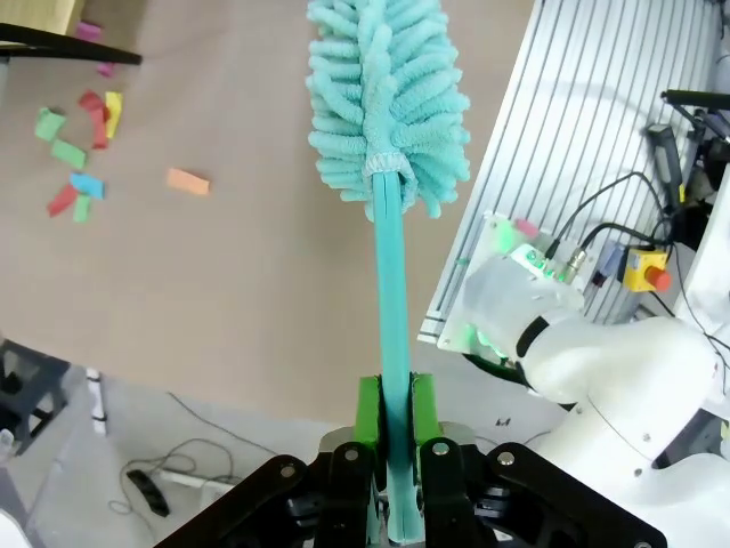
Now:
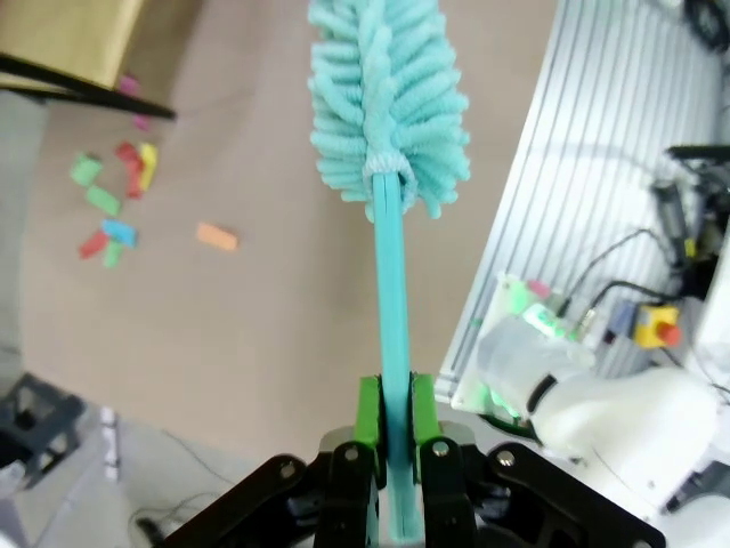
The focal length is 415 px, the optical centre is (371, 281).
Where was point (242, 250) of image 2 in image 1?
[215, 194]
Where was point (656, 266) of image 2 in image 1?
[647, 210]
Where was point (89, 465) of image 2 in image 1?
[77, 422]
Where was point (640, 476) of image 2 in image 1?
[635, 428]
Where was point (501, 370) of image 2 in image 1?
[489, 311]
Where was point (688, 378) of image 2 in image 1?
[683, 330]
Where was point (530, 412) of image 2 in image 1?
[520, 355]
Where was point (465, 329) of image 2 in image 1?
[452, 268]
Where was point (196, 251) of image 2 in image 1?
[169, 199]
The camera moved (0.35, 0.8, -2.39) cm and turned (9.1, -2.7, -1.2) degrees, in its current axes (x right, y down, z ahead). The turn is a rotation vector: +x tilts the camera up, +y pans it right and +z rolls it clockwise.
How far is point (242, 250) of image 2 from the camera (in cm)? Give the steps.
Match in image 1: (215, 194)
Lens distortion: too large to triangulate
Depth ≈ 46.0 cm
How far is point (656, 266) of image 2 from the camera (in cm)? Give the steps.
Match in image 1: (647, 210)
Lens distortion: too large to triangulate
Depth ≈ 66.7 cm
